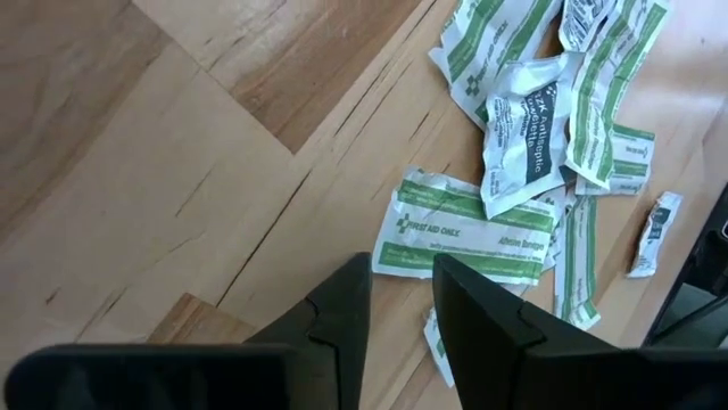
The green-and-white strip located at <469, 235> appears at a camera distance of 13.7 cm.
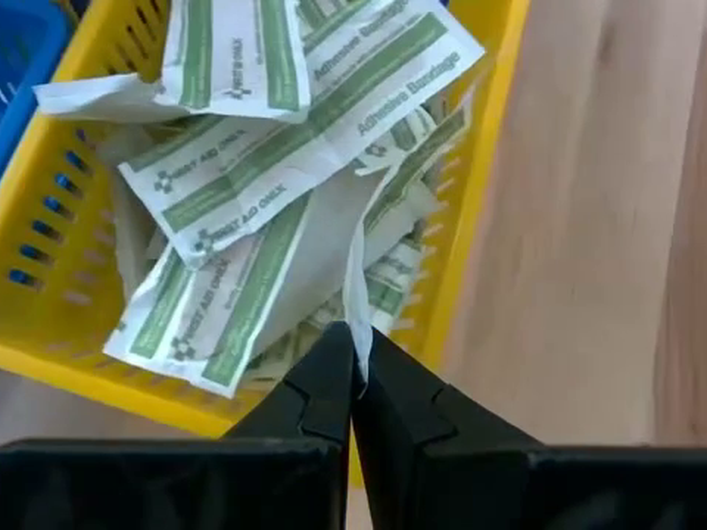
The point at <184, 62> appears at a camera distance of 11.2 cm.
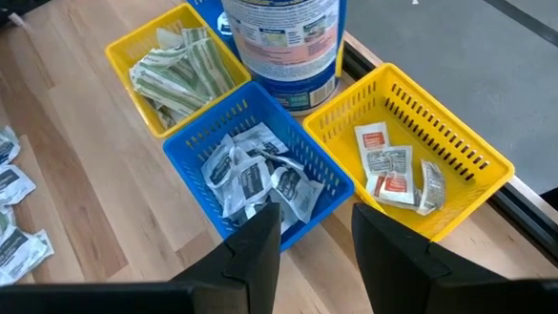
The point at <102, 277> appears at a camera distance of 31.1 cm.
